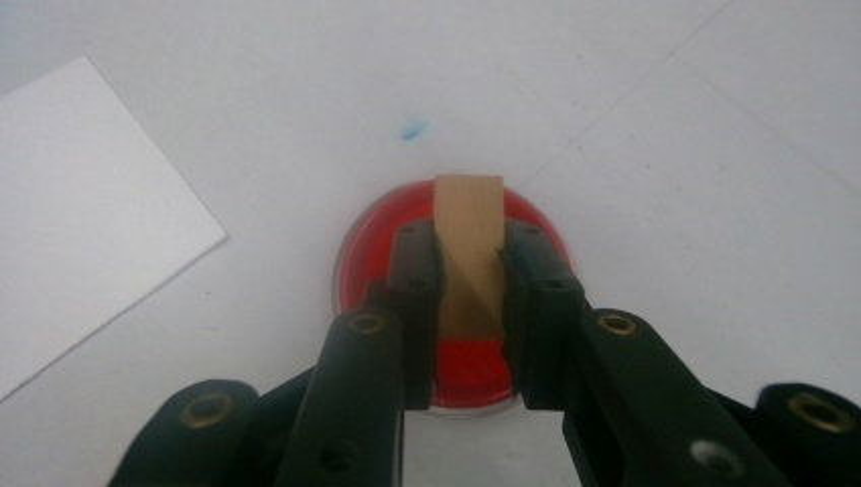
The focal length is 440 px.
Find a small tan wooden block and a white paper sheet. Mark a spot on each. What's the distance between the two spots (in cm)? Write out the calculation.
Small tan wooden block: at (468, 195), depth ≈ 9.6 cm
White paper sheet: at (106, 220), depth ≈ 15.6 cm
Difference in the image plane ≈ 12.3 cm
Depth difference = 15.6 − 9.6 = 6.0 cm
Total distance = √(difference in the image plane² + depth difference²) = √(12.3² + 6.0²) = 13.7 cm
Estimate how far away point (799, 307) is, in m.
0.162
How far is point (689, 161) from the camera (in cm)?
18.0
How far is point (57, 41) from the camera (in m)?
0.181
